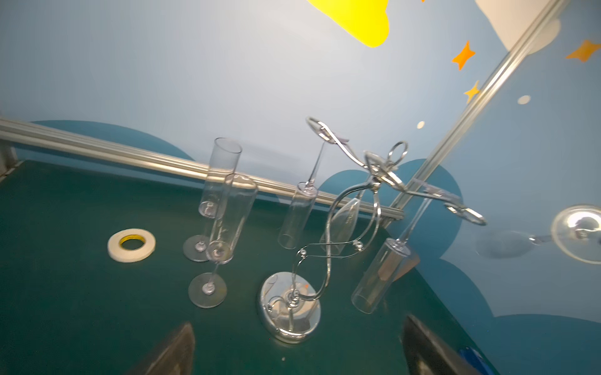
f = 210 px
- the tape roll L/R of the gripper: left
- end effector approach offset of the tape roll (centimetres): 24.6
